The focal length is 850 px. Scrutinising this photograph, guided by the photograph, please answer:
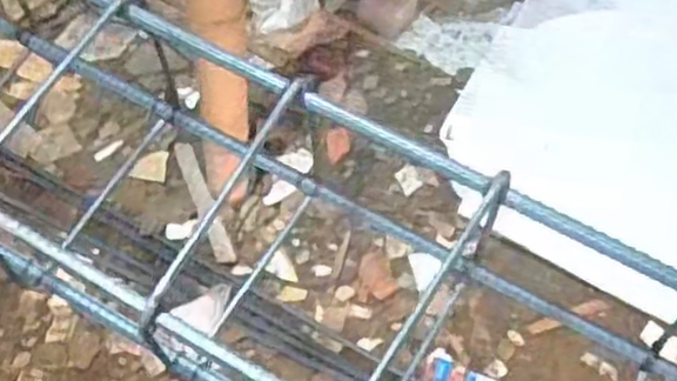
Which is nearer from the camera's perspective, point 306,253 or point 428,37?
point 306,253

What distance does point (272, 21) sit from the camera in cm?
176.4

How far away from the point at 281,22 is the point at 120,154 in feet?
1.413

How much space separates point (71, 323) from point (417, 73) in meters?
0.853

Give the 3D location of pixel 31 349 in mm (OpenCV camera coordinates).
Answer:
(-539, 279, 1455)

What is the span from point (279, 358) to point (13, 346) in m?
0.471

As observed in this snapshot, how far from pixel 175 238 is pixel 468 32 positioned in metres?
0.774

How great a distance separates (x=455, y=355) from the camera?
56.36 inches

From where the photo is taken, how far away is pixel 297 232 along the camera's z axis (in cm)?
159.2

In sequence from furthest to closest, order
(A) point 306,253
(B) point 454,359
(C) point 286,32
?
(C) point 286,32 > (A) point 306,253 > (B) point 454,359

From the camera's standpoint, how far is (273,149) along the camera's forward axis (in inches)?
70.03

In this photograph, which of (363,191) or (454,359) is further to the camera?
(363,191)

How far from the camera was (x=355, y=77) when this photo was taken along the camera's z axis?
5.797ft

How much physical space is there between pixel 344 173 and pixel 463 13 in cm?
47.8

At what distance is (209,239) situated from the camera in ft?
5.000

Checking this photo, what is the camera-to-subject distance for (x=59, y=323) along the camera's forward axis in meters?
1.477

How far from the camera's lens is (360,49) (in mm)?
1795

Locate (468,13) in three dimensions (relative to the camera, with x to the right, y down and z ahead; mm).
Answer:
(279, -381, 1854)

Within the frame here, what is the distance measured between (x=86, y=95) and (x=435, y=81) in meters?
0.705

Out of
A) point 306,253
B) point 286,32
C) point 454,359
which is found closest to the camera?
point 454,359

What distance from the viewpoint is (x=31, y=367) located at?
1.439 metres

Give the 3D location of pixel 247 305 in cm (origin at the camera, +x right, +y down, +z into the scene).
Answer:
(-16.0, 20.1, 147.4)

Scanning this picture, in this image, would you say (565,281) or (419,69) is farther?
(419,69)
